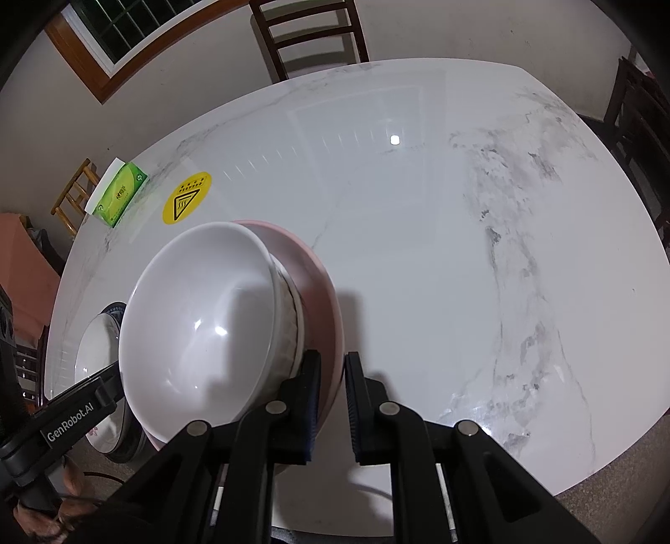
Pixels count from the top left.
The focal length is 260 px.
pixel (431, 268) depth (from camera) = 19 centimetres.
closer to viewer pixel (318, 156) vs pixel (362, 399) = Pixel (362, 399).
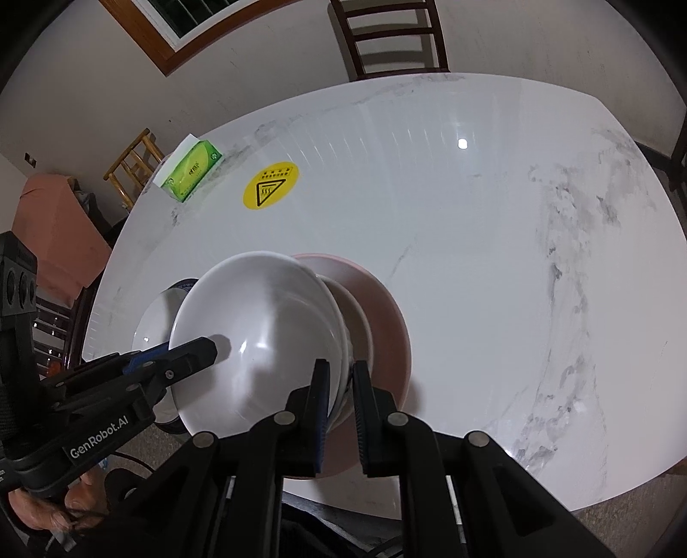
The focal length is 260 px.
pixel (314, 313) depth (from camera) = 16 centimetres.
closer to viewer pixel (259, 279) vs pixel (442, 353) = Pixel (259, 279).
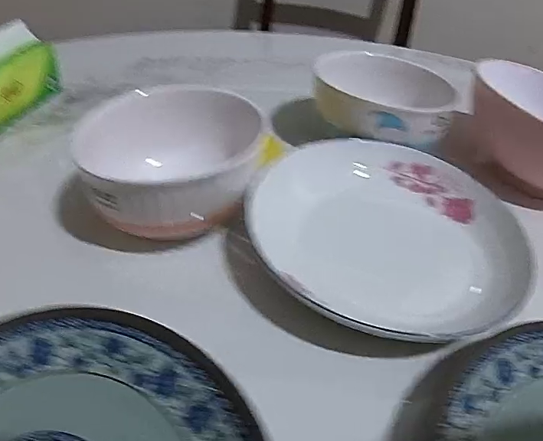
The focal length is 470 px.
pixel (415, 232) depth (from camera) = 30 centimetres.
closer to viewer pixel (492, 421) vs pixel (312, 330) = Pixel (492, 421).
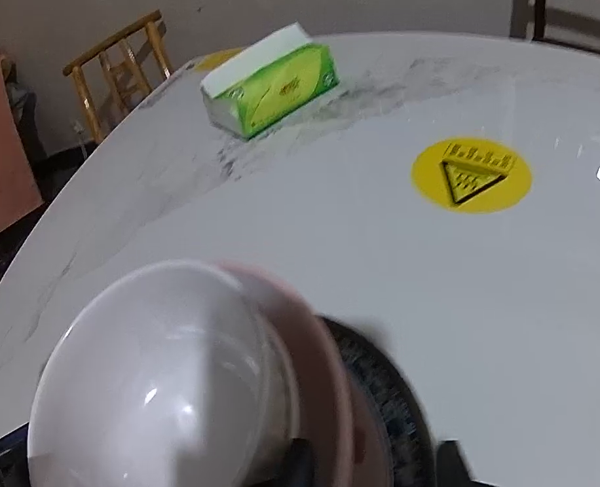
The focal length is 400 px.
pixel (309, 82) depth (from camera) = 44 centimetres.
closer to viewer pixel (542, 375) vs pixel (457, 299) = Pixel (542, 375).
